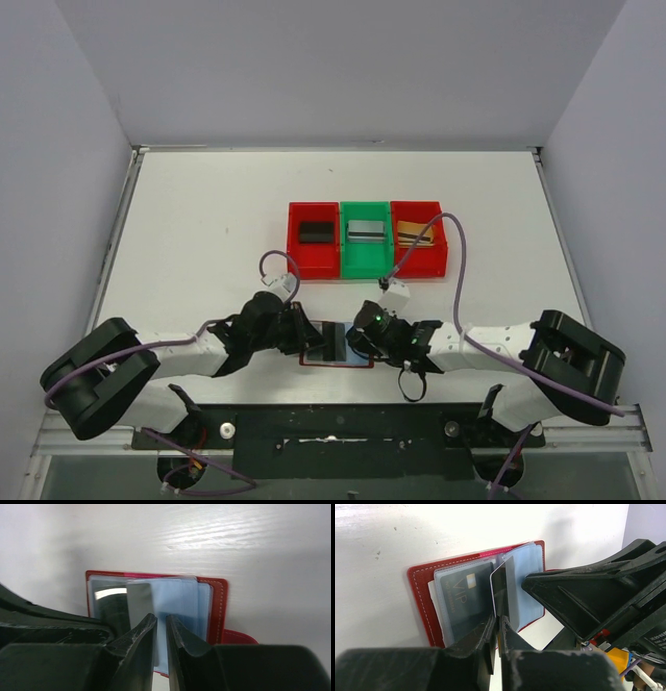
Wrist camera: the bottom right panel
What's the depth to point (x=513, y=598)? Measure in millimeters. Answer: 174 mm
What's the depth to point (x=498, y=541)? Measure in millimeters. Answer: 157 mm
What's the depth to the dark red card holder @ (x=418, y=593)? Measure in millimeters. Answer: 114 mm
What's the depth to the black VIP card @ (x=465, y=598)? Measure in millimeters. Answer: 135 mm
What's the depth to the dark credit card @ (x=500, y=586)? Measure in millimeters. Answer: 153 mm
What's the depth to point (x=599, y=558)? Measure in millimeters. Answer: 395 mm
